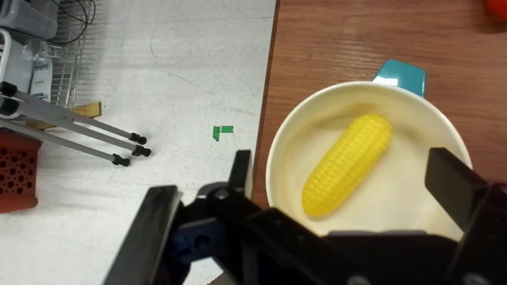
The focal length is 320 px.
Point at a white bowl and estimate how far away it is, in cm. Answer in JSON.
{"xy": [406, 188], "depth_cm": 24.1}
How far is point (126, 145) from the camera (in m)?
1.023
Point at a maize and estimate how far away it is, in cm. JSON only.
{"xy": [346, 165], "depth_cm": 23.0}
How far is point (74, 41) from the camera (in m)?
1.172
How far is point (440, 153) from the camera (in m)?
0.151
